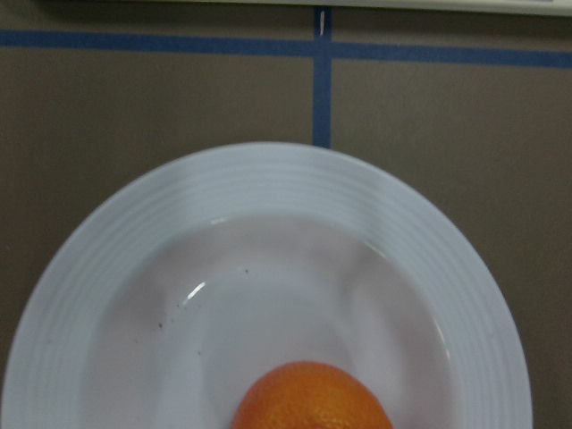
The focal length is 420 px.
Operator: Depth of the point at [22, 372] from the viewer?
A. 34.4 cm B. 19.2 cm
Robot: B
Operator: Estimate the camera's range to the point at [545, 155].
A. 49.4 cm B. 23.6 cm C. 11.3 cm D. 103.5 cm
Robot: B
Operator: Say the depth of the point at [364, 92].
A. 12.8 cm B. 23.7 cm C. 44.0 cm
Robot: B
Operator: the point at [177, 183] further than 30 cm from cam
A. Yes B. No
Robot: B
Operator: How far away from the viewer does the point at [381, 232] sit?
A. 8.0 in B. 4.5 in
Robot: A
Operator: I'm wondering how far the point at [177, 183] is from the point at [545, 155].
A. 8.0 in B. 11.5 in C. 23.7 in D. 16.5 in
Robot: A
